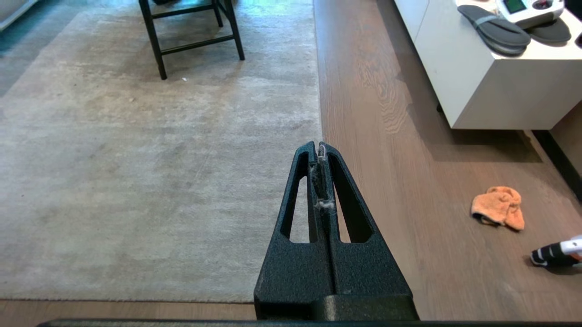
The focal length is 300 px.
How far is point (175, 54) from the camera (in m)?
1.539
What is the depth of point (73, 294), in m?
0.848
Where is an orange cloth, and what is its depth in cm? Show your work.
Location: (496, 209)
Endpoints: (473, 200), (520, 210)
Size in the image = √((520 − 473)² + (210 − 200)²) = 48 px
Physical size ≈ 15.4 cm
Distance = focal length × physical size / size in the image = 300 × 15.4 / 48 = 96.2 cm
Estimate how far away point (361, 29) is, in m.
1.727
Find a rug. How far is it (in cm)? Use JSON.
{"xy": [146, 158], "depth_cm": 113.5}
